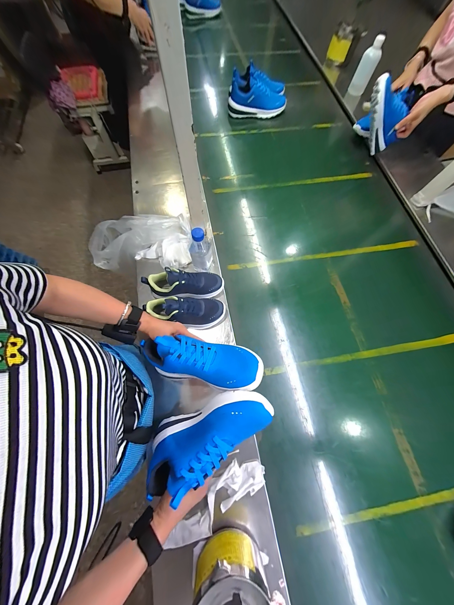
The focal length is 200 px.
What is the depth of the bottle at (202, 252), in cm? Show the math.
Edge pixels: (196, 227), (204, 271)
Real size parallel to the image plane ≈ 12.9 cm
Size in pixels = sqrt((204 - 196)^2 + (271 - 227)^2) = 45 px
Depth = focal length * real size / size in pixels = 200 * 12.9 / 45 = 57.3 cm
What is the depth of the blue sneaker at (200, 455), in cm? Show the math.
Edge pixels: (148, 500), (262, 395)
Real size parallel to the image plane ≈ 28.2 cm
Size in pixels = sqrt((262 - 148)^2 + (500 - 395)^2) = 155 px
Depth = focal length * real size / size in pixels = 200 * 28.2 / 155 = 36.4 cm
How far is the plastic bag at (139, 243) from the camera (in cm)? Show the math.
Edge pixels: (88, 244), (190, 241)
Real size parallel to the image plane ≈ 34.3 cm
Size in pixels = sqrt((190 - 88)^2 + (244 - 241)^2) = 102 px
Depth = focal length * real size / size in pixels = 200 * 34.3 / 102 = 67.3 cm
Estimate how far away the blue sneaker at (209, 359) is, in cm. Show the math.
Edge pixels: (141, 349), (263, 372)
Real size parallel to the image plane ≈ 26.3 cm
Size in pixels = sqrt((263 - 141)^2 + (372 - 349)^2) = 124 px
Depth = focal length * real size / size in pixels = 200 * 26.3 / 124 = 42.4 cm
